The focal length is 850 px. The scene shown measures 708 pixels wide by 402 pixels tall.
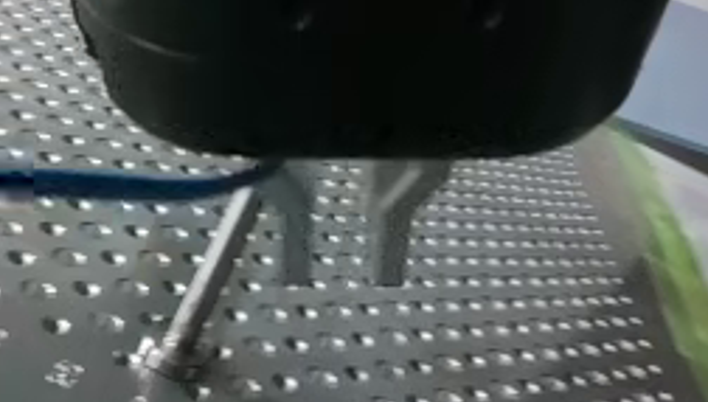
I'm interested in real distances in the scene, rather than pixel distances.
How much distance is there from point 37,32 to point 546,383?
259mm

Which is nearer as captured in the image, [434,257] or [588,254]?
[434,257]

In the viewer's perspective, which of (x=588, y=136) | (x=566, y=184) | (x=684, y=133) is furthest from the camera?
(x=684, y=133)

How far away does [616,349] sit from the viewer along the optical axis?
1.158 feet

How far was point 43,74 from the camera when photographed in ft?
1.102

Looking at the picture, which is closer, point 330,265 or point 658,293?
point 330,265

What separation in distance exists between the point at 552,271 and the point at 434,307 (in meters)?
0.107

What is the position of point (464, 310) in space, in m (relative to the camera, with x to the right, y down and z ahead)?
(0.041, 0.041, 0.320)

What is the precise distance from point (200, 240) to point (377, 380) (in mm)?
74

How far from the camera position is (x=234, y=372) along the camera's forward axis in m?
0.224

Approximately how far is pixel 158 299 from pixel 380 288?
0.310ft

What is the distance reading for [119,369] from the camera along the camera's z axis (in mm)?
204

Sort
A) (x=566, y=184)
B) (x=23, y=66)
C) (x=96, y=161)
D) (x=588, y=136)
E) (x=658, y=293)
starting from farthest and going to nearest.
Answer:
(x=588, y=136), (x=566, y=184), (x=658, y=293), (x=23, y=66), (x=96, y=161)

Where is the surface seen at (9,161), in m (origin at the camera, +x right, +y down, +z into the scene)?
(-0.110, -0.013, 0.266)

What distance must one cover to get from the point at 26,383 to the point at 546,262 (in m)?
0.274

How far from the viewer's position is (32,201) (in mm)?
251

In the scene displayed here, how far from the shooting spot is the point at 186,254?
0.266 metres

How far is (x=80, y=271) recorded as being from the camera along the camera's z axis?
0.760 ft

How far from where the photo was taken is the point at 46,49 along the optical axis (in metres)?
0.362

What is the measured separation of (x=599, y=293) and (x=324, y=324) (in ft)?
0.595

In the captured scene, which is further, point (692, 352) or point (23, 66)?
point (692, 352)

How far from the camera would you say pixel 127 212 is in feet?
0.890

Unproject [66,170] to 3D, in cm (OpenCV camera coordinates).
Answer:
(-9.5, -1.0, 27.5)
